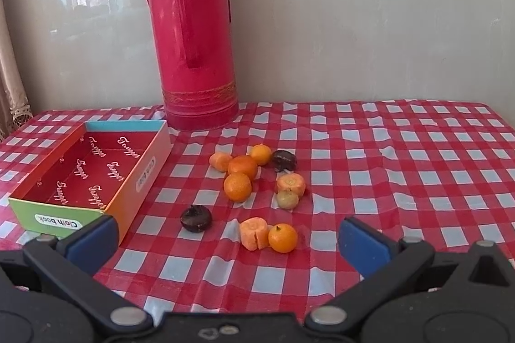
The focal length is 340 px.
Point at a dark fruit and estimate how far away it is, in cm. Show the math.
Location: (196, 218)
Edge pixels: (186, 208), (207, 229)
Apparent size = √((207 − 186)² + (229 − 208)²) = 30 px
Real size ≈ 3.5 cm
Distance = focal length × real size ÷ apparent size = 340 × 3.5 ÷ 30 = 39.7 cm
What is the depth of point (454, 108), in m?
0.618
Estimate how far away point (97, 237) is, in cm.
11.1
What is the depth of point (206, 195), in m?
0.458
